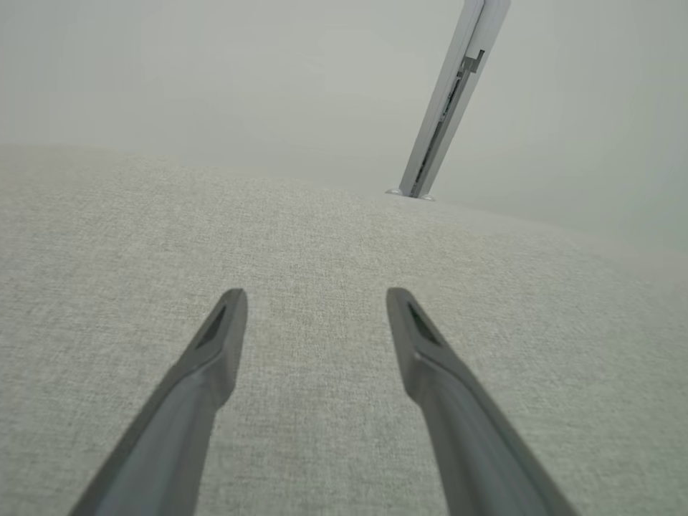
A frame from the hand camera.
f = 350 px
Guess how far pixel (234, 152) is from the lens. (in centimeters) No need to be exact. 68
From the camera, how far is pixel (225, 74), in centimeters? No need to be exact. 60
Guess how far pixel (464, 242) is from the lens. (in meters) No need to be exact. 0.31
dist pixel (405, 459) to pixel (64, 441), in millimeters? 129
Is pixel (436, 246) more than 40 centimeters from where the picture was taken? no
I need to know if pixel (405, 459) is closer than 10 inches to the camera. yes
